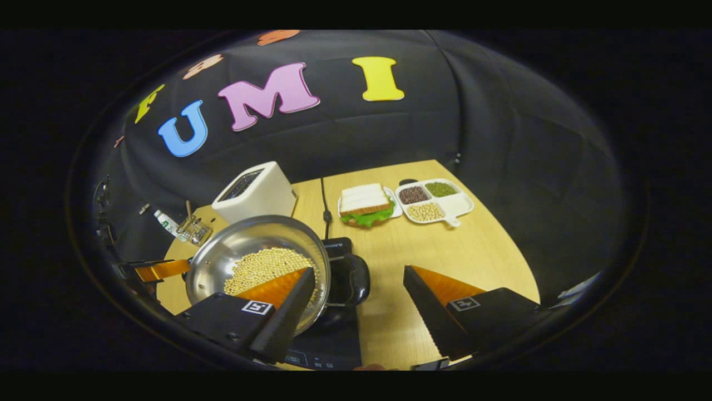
Estimate the distance from the camera to pixel (x=322, y=222). Use inches. Digits only.
=> 14.4
So which is further, pixel (x=409, y=94) or pixel (x=377, y=314)?
=> pixel (x=409, y=94)
does pixel (x=288, y=127) sit further than 10 inches away from the lens
=> yes
please estimate depth for pixel (x=268, y=206)
Use inches. Digits only.
=> 12.9
